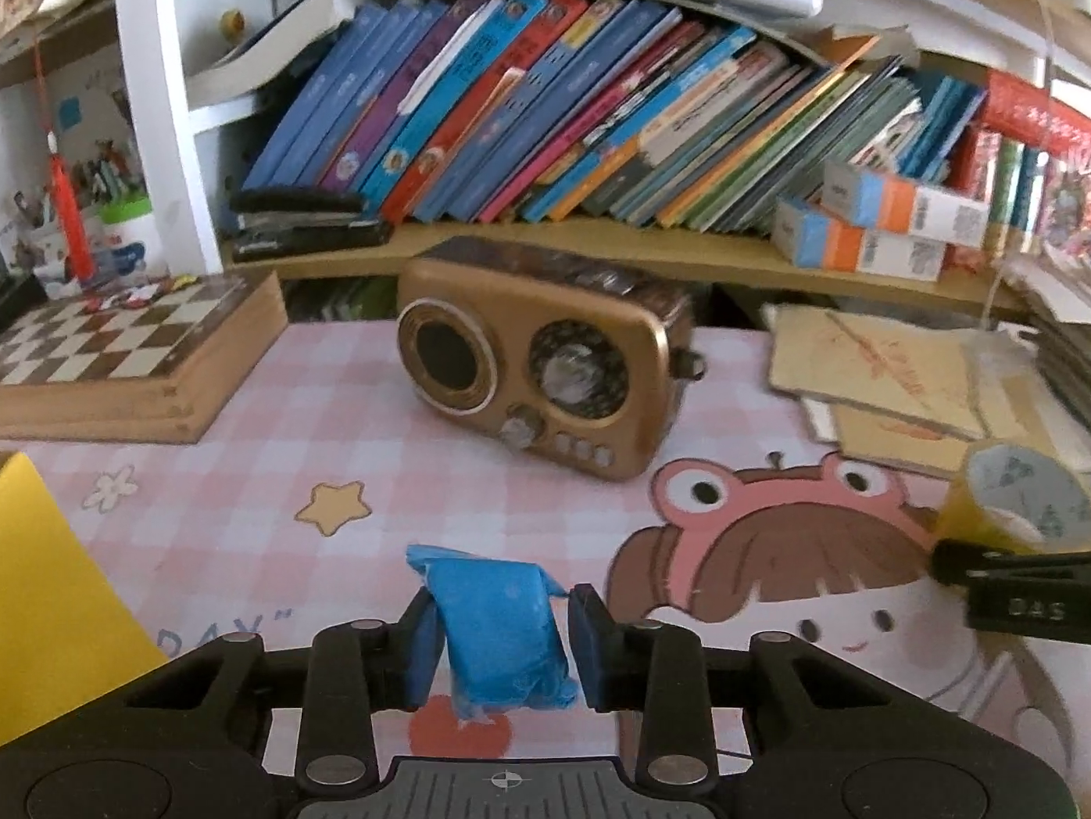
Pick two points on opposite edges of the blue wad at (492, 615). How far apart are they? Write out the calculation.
Actual size ~ 3.7 cm
Opposite edges: (484, 557), (506, 712)
Apparent size = sqrt((506 - 484)**2 + (712 - 557)**2) = 157 px
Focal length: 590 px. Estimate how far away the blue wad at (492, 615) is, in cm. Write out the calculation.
Distance = focal length * actual size / apparent size = 590 * 3.7 / 157 = 13.9 cm
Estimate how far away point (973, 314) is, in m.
0.36
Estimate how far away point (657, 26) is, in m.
0.32
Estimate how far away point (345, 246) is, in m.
0.41
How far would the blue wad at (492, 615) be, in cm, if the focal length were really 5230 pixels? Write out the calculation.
Distance = focal length * actual size / apparent size = 5230 * 3.7 / 157 = 123.3 cm
